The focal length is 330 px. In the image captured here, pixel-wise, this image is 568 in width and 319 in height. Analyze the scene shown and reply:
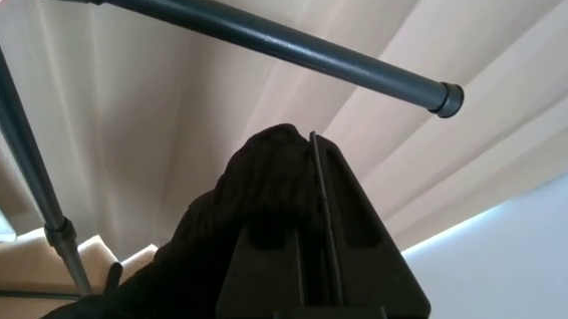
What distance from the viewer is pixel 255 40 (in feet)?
0.56

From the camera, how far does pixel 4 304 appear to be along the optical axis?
2.927 ft

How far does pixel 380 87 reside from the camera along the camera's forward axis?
19.5 centimetres

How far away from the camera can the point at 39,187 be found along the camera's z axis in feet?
1.01

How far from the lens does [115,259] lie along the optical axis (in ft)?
3.69

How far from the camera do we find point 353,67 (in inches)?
7.30

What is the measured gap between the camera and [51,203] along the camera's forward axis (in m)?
0.34

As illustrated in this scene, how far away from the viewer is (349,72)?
0.613 feet

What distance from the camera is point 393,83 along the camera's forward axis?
0.633 ft
